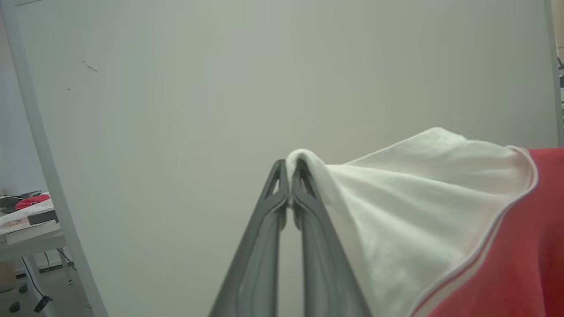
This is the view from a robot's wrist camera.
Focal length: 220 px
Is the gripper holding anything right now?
Yes, it is pinching the edge of a piece of fabric.
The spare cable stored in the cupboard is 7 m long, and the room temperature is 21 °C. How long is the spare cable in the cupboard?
The spare cable is 7 m long.
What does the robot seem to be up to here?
It seems to be lifting or handling a piece of cloth, perhaps to fold or spread it.
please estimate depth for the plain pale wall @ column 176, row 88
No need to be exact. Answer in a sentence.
Seen from the camera, the plain pale wall @ column 176, row 88 lies at a depth of 39 centimetres.
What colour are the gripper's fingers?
Dark grey
